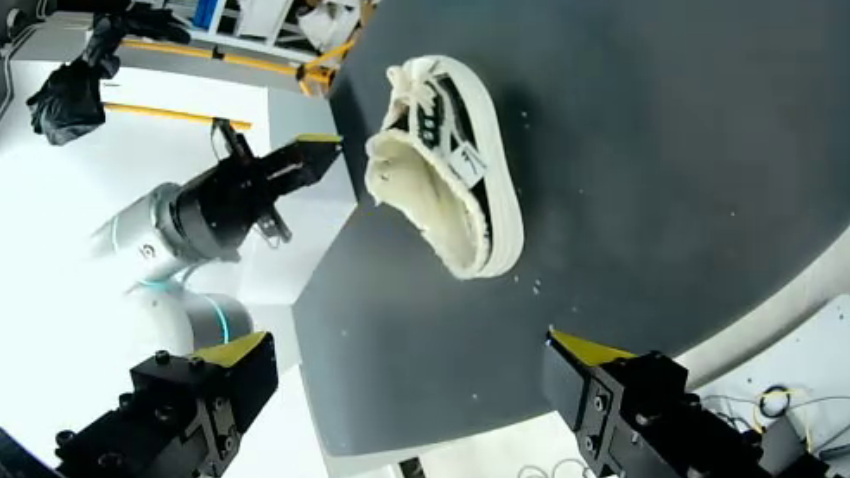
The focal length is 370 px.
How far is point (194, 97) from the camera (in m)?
1.97
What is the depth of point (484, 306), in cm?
35.3
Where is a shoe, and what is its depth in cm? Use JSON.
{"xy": [437, 168], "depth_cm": 30.2}
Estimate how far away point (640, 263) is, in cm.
23.1
